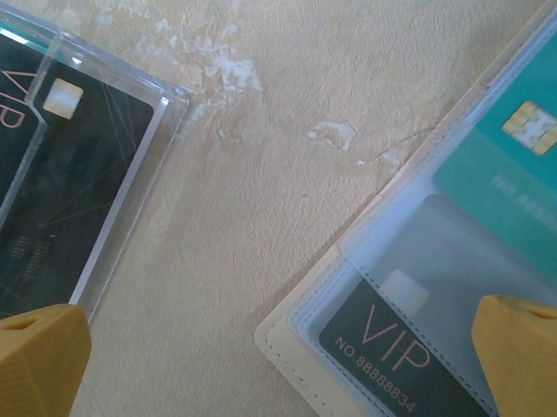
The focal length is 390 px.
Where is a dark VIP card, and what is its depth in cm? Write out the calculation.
Pixel: (398, 357)
Opposite edges: (373, 394), (424, 347)
Apparent size = sqrt((424 - 373)**2 + (394 - 347)**2) = 69 px
Real size ~ 2.0 cm
Depth = focal length * real size / apparent size = 390 * 2.0 / 69 = 11.3 cm
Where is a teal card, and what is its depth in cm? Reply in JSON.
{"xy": [538, 137], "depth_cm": 10.3}
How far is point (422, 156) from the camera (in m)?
0.12
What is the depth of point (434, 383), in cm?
10.4
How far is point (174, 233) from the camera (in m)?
0.14
